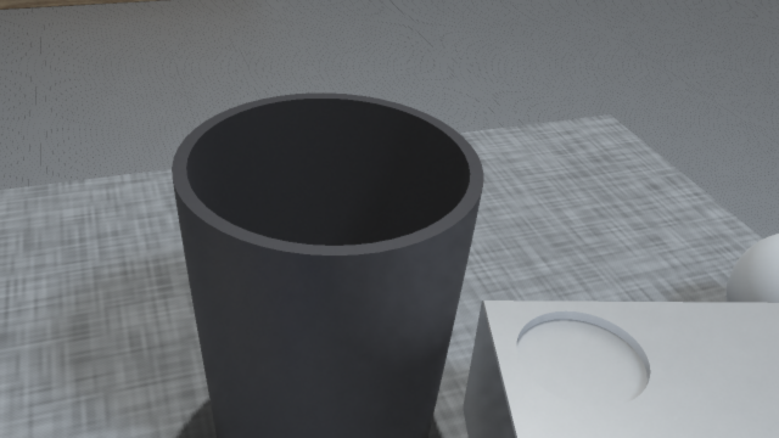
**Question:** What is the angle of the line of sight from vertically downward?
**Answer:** about 55°

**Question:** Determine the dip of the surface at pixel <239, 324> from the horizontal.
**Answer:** about 87°

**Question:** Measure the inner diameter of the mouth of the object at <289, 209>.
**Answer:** about 8.2 centimetres

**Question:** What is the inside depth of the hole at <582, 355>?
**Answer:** about 0.4 centimetres

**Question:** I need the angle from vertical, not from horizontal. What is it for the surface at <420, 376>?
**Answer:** about 3°

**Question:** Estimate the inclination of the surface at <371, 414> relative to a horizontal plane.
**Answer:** about 87°

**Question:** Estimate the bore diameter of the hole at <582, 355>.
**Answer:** about 4.2 centimetres

